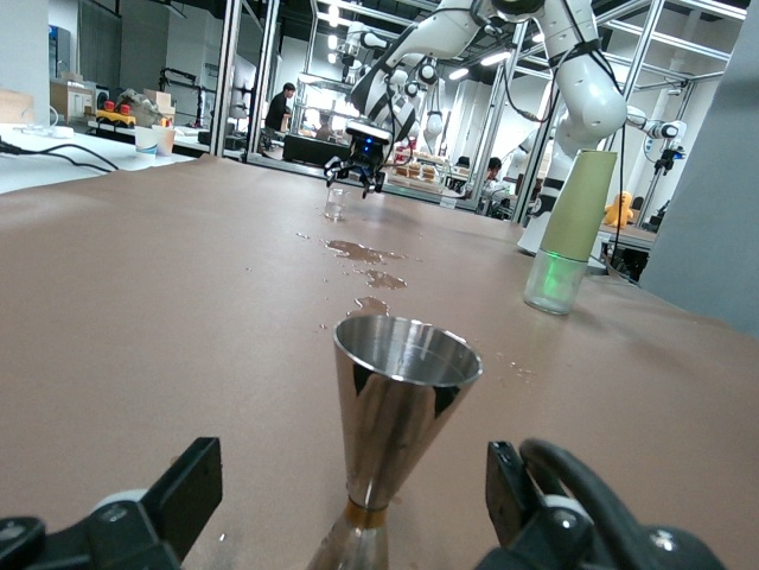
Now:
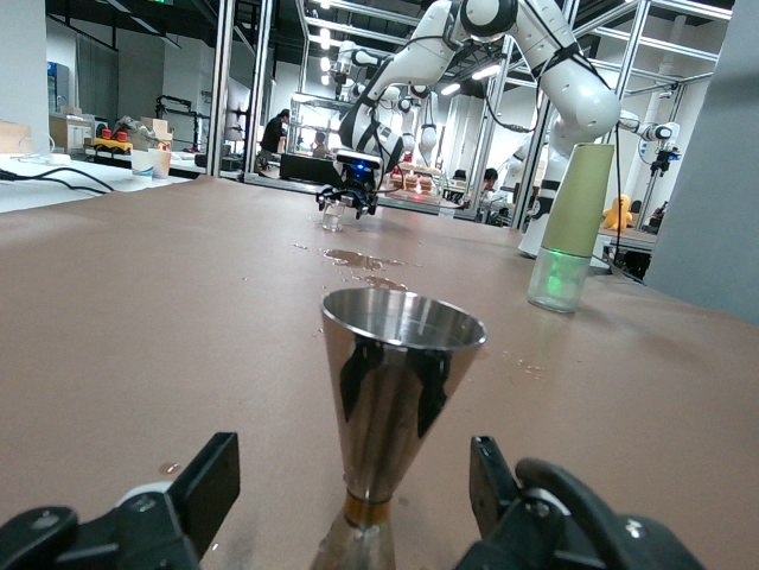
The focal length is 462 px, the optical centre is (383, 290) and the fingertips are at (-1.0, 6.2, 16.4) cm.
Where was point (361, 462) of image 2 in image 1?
[361, 474]
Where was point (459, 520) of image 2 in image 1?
[448, 518]
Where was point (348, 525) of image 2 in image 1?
[347, 527]
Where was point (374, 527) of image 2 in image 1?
[371, 530]
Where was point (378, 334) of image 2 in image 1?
[383, 361]
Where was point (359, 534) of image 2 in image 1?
[358, 536]
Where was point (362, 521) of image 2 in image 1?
[360, 525]
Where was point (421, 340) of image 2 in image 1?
[423, 366]
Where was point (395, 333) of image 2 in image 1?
[399, 356]
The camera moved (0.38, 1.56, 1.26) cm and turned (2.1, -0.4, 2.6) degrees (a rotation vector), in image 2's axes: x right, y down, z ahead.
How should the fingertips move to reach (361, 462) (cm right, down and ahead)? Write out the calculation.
Match in image 1: (361, 474)
Lens distortion: small
Corrected for the turn = (361, 474) rotated by (-2.1, 0.4, -2.6) degrees = (373, 495)
Disparity in y = 495 - 462 = 33 px
Pixels from centre = 495 - 290 = 205 px
Depth = (focal length * move down - pixels from centre * move ahead) / disparity = (462 * 1.56 - 205 * 1.26) / 33 = (720.72 - 258.3) / 33 = 462.42 / 33 = 14.0 cm
Right of the camera = (x - centre x) * depth / focal length = (361 - 383) * 14.0 / 462 = -0.7 cm
Down from the camera = (y - centre y) * depth / focal length = (462 - 290) * 14.0 / 462 = 5.2 cm
From the fingertips = (right, down, depth) - fingertips = (-0.7, 5.2, 14.0) - (-1.0, 6.2, 16.4) = (0.3, -1.0, -2.4) cm
Between the fingers? maybe
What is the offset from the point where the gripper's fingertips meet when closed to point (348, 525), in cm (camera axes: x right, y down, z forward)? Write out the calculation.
Match in image 1: (347, 527)
Lens distortion: small
Corrected for the turn = (347, 527) rotated by (-2.1, 0.4, -2.6) degrees = (361, 550)
Disparity in y = 550 - 525 = 25 px
Pixels from centre = 550 - 290 = 260 px
Depth = (focal length * move down - pixels from centre * move ahead) / disparity = (462 * 1.56 - 260 * 1.26) / 25 = (720.72 - 327.6) / 25 = 393.12 / 25 = 15.7 cm
Right of the camera = (x - centre x) * depth / focal length = (348 - 383) * 15.7 / 462 = -1.2 cm
Down from the camera = (y - centre y) * depth / focal length = (525 - 290) * 15.7 / 462 = 8.0 cm
From the fingertips = (right, down, depth) - fingertips = (-1.2, 8.0, 15.7) - (-1.0, 6.2, 16.4) = (-0.2, 1.8, -0.7) cm
Between the fingers? maybe
